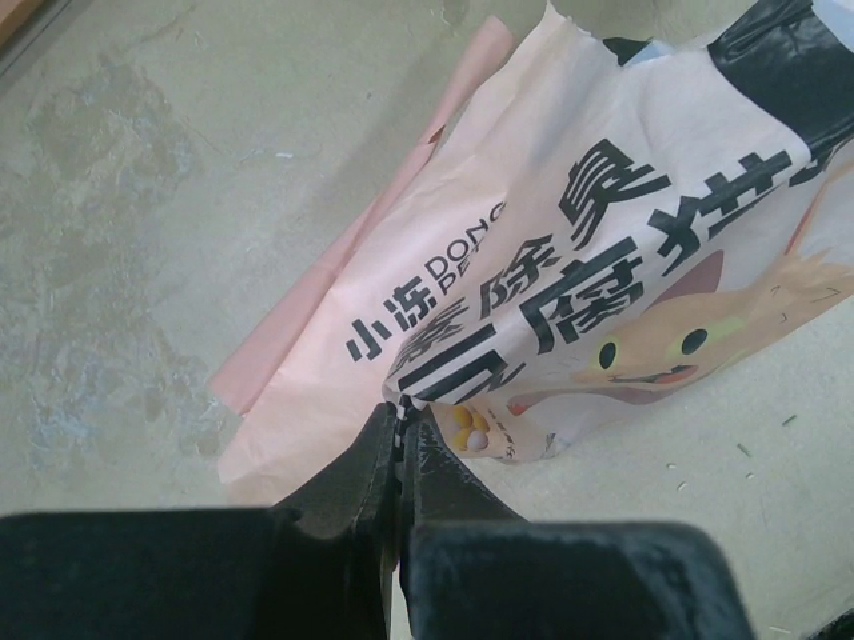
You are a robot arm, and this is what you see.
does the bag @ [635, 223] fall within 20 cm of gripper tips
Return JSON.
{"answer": true}
